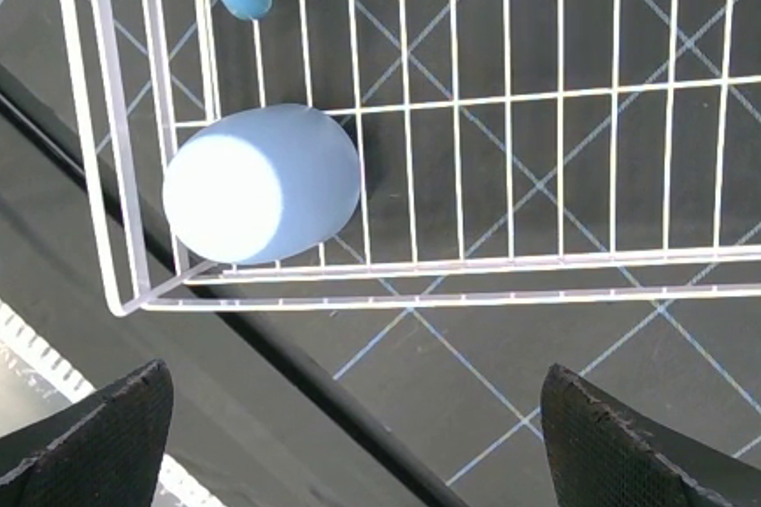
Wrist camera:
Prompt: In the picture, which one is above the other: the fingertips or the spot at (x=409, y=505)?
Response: the fingertips

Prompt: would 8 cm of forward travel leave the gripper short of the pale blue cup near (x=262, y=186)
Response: yes

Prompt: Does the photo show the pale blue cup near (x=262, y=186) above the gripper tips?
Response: yes

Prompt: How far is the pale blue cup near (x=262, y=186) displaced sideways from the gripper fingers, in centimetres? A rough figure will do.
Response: 4 cm to the left

